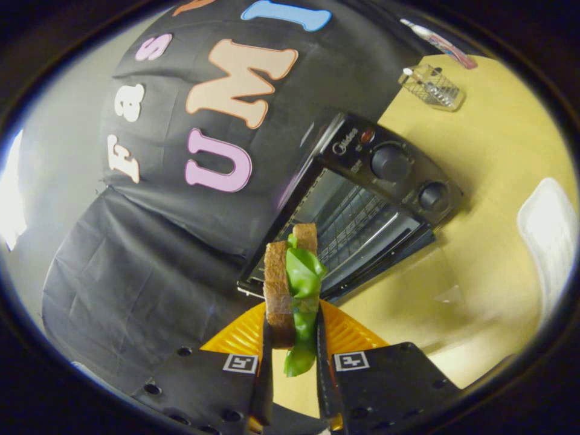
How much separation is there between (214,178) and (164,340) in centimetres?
102.6

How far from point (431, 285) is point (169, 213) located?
1.210m

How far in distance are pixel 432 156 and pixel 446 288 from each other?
0.276m

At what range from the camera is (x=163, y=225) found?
978mm

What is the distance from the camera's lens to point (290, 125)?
0.586 metres

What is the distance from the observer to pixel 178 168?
772 millimetres

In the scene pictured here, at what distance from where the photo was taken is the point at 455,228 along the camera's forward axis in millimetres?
199

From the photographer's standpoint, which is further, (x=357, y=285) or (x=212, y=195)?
(x=212, y=195)

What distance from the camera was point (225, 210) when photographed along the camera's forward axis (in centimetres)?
91.7

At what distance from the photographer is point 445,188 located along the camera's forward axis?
165mm

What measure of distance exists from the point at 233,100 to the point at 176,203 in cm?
69.2

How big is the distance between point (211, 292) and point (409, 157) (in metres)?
1.058

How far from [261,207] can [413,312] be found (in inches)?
30.06

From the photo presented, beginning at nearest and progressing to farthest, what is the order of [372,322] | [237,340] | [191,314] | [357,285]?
1. [237,340]
2. [372,322]
3. [357,285]
4. [191,314]

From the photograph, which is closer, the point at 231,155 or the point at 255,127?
the point at 255,127

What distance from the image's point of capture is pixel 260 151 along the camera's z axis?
0.673 meters

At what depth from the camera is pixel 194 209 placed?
0.947m

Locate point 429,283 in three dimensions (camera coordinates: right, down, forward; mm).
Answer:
(184, 98, 198)

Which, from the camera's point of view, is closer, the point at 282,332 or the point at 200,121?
the point at 282,332

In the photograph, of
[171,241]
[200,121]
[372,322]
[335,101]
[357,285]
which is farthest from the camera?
[171,241]

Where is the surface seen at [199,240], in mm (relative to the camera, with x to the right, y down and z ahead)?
(-509, 145, 1025)

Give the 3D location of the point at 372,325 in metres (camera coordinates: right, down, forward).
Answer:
(0.128, 0.193, 0.245)

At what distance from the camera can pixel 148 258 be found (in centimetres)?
86.7
